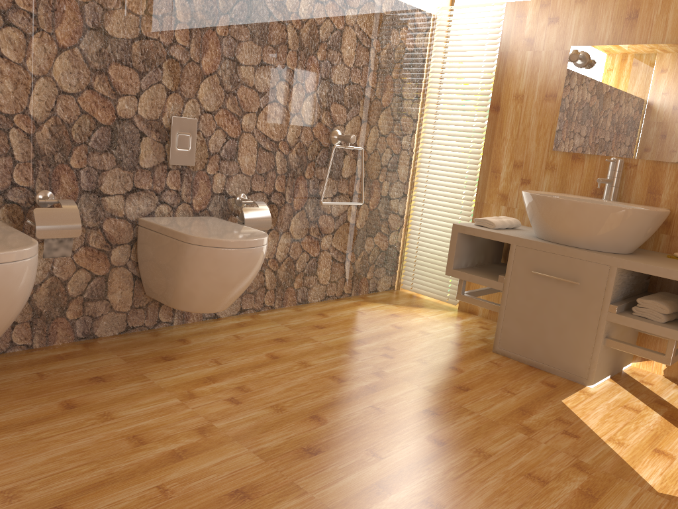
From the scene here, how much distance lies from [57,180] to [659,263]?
2.37m

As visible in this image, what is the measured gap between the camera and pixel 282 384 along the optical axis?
2.20 metres

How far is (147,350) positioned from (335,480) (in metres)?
1.10

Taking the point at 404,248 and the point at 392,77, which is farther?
the point at 404,248

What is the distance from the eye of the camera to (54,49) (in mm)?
2057

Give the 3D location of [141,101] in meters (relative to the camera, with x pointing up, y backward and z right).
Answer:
(0.60, -2.32, -0.78)

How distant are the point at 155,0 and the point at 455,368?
194 centimetres

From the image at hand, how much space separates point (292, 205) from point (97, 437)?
160cm

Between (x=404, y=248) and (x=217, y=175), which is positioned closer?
(x=217, y=175)

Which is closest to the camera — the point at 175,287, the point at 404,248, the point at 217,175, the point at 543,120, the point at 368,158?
the point at 175,287

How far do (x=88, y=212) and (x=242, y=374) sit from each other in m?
0.86

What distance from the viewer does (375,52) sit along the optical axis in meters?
3.20

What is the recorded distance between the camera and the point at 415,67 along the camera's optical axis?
3.48 meters

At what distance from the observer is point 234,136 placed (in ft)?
8.75

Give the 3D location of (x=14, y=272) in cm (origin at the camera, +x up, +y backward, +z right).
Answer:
(-5, -166, -91)

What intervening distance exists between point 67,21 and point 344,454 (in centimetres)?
175

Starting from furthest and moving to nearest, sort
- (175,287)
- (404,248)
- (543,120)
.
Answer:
1. (404,248)
2. (543,120)
3. (175,287)

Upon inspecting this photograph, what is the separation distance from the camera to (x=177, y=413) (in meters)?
1.88

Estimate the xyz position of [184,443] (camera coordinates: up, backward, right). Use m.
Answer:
(-0.55, -1.71, -0.45)

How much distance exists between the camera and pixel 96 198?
2.28 metres

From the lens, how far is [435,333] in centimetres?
302

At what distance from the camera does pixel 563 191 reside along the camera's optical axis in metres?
3.05

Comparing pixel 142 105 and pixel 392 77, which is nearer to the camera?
pixel 142 105
